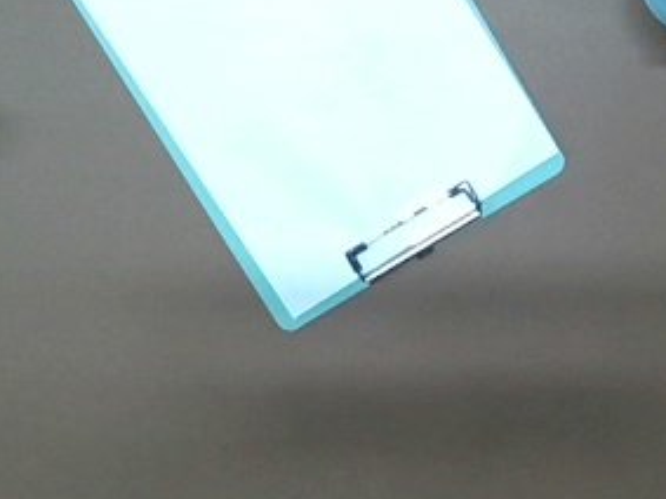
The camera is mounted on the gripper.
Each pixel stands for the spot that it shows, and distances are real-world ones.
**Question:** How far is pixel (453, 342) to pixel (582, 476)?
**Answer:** approximately 5.2 in

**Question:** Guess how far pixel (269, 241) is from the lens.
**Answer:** approximately 24.2 in

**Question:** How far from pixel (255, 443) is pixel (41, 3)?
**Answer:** approximately 12.9 in

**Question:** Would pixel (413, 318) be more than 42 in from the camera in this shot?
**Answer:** no

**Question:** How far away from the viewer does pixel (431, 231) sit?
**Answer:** approximately 23.6 in

